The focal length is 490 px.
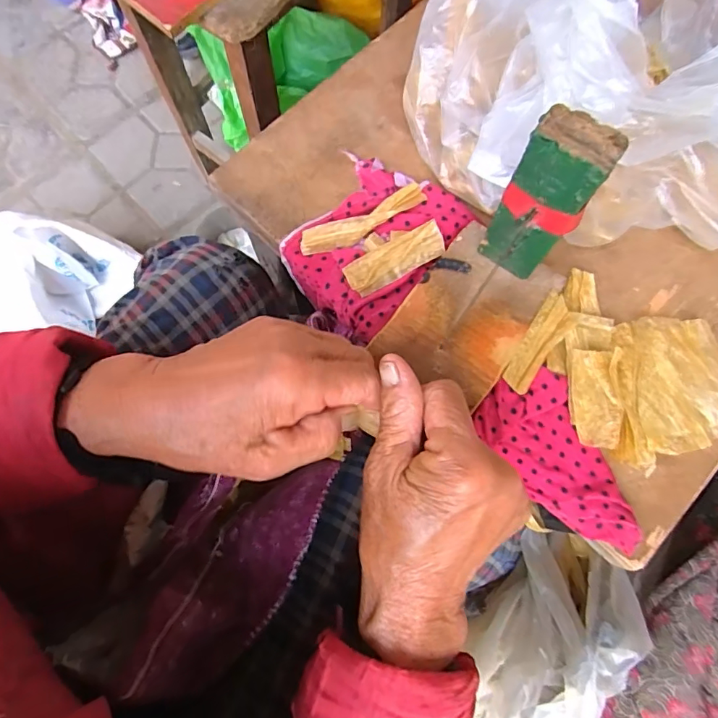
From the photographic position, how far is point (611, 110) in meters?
0.240

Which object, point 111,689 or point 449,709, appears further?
point 111,689

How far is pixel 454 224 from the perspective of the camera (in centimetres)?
34.6

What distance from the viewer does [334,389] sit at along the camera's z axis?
0.225 metres

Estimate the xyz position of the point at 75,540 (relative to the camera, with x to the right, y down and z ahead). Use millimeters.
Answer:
(-192, 123, 332)

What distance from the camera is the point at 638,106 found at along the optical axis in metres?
0.240

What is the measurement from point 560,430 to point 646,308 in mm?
111

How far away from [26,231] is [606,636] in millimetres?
795

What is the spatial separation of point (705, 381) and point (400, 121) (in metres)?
0.283

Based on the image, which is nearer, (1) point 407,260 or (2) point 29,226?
(1) point 407,260

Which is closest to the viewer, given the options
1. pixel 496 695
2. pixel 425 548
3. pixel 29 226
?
pixel 425 548

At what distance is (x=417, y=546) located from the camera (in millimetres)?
211

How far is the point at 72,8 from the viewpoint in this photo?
96.9cm

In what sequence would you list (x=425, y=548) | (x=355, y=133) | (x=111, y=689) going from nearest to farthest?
(x=425, y=548) < (x=111, y=689) < (x=355, y=133)

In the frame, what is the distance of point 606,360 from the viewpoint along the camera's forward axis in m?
0.310

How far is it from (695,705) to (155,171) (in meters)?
1.029

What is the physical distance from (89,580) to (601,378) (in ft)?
1.174

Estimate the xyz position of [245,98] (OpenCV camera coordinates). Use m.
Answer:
(-0.126, -0.287, 0.540)

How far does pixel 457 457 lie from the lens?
20.7 centimetres

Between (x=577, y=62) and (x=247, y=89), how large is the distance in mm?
401

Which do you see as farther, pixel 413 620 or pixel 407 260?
pixel 407 260

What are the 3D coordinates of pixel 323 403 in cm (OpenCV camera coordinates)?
(-1.7, 2.1, 22.7)

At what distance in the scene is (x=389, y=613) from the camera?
0.720 feet
